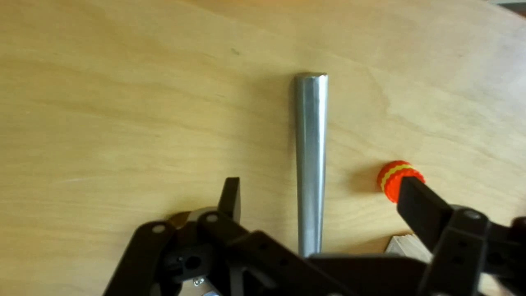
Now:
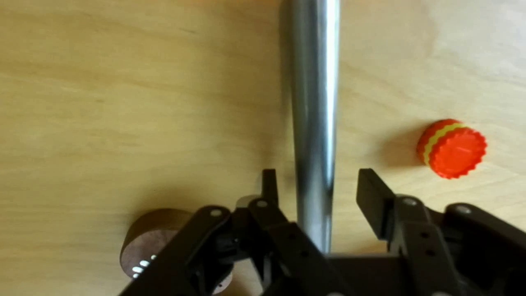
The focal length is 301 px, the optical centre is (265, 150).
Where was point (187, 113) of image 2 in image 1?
[215, 147]
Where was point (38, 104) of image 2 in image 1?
[117, 136]
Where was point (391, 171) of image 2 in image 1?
[358, 195]
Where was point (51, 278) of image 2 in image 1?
[102, 257]
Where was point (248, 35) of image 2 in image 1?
[260, 100]
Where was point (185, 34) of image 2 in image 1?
[219, 98]
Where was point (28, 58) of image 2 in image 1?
[116, 107]
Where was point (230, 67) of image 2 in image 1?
[247, 119]
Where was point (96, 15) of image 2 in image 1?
[164, 84]
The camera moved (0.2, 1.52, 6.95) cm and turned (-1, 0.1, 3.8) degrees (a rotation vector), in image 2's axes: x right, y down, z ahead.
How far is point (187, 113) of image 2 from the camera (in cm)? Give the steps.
Match in image 1: (215, 147)
Lens distortion: small
With the camera's turn undone = (215, 147) rotated by (1, -0.1, -3.8) degrees = (214, 145)
Disparity in y = 145 - 113 = 32 px
Pixels from centre = 145 - 150 = -5 px
Depth = (focal length * move down - pixels from centre * move ahead) / disparity = (301 * 1.52 - (-5) * 6.95) / 32 = (457.52 - (-34.75)) / 32 = 492.27 / 32 = 15.4 cm
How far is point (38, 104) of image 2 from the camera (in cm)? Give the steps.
Match in image 1: (117, 136)
Lens distortion: small
With the camera's turn undone = (117, 136) rotated by (1, -0.1, -3.8) degrees = (115, 141)
Disparity in x = 115 - 38 = 77 px
Pixels from centre = 115 - 265 = -150 px
Depth = (focal length * move right - pixels from centre * move ahead) / disparity = (301 * 0.2 - (-150) * 6.95) / 77 = (60.2 - (-1042.5)) / 77 = 1102.7 / 77 = 14.3 cm
